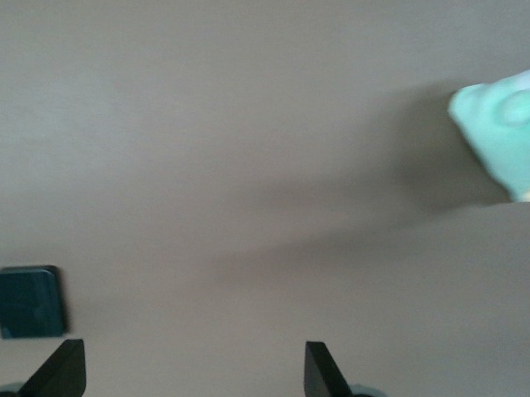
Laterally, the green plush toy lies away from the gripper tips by 23.7 centimetres right.
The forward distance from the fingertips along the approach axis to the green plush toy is 16.2 centimetres.
